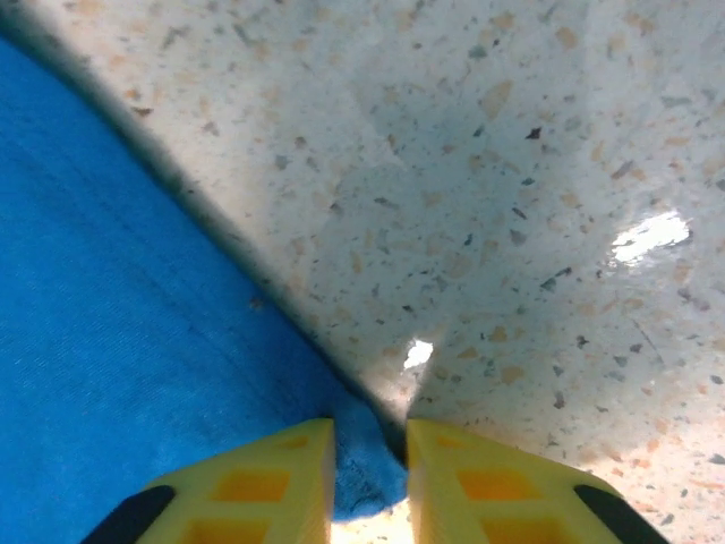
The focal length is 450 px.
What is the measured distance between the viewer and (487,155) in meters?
0.066

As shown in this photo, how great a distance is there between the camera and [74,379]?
3.73 inches

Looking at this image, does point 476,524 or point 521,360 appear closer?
point 476,524

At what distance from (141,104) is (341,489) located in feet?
0.279

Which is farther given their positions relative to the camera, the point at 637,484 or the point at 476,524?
the point at 637,484

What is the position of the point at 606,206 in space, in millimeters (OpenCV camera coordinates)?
(36, -10, 65)

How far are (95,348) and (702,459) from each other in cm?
11.9

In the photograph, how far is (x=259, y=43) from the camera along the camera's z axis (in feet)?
0.216

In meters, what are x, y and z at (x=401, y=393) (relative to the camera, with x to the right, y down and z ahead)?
(0.007, 0.023, 0.088)

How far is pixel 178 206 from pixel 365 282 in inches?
1.45

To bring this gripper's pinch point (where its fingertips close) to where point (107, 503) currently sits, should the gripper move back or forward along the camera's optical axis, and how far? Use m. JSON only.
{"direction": "forward", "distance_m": 0.017}

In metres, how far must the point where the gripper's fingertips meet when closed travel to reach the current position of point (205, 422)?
0.035

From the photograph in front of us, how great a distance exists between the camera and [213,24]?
6.6cm

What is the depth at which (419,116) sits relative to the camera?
6.5cm

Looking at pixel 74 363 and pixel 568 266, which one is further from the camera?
pixel 74 363

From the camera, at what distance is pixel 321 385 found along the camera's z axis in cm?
8.8

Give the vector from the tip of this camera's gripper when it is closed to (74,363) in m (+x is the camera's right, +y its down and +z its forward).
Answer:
(-0.063, -0.016, 0.000)

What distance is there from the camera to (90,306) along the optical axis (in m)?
0.087

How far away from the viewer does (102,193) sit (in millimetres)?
79

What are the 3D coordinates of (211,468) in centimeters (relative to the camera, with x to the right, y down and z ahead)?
(-2.4, 3.0, 6.9)

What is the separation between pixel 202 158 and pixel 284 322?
33mm

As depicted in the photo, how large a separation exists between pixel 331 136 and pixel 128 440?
0.270ft

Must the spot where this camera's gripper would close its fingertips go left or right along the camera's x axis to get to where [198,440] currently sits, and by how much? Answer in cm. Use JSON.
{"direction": "left", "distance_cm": 3.7}

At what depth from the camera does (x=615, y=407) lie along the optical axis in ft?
0.258

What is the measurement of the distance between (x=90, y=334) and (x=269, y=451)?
0.046 meters
